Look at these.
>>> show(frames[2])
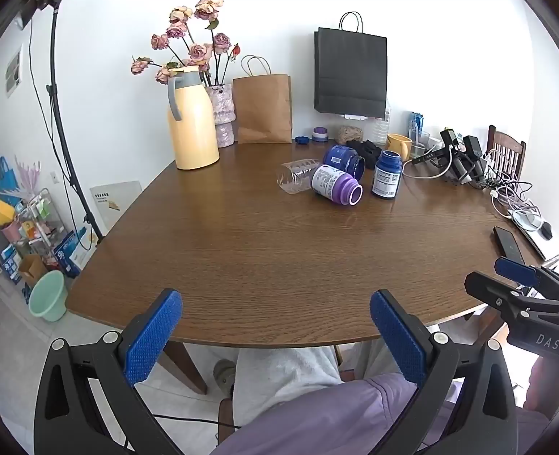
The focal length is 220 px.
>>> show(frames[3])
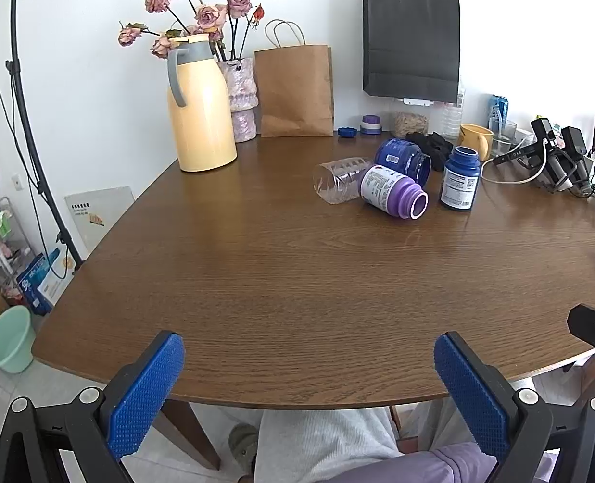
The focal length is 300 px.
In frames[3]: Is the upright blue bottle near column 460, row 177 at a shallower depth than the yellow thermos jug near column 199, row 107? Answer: yes
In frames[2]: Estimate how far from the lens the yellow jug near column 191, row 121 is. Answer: 521 millimetres
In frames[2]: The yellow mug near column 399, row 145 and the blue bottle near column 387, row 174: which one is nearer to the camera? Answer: the blue bottle
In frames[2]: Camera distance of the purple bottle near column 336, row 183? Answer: 397 millimetres
